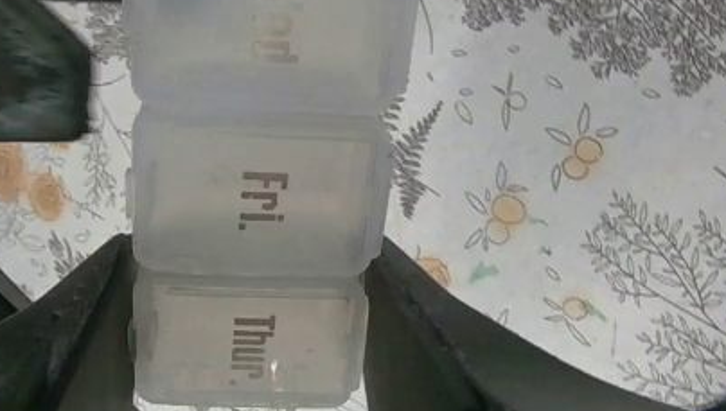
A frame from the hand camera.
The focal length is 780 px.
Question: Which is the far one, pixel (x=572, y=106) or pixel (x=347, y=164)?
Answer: pixel (x=572, y=106)

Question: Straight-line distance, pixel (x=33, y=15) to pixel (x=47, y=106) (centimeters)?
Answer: 1.2 centimeters

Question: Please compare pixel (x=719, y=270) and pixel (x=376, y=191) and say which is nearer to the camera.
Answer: pixel (x=376, y=191)

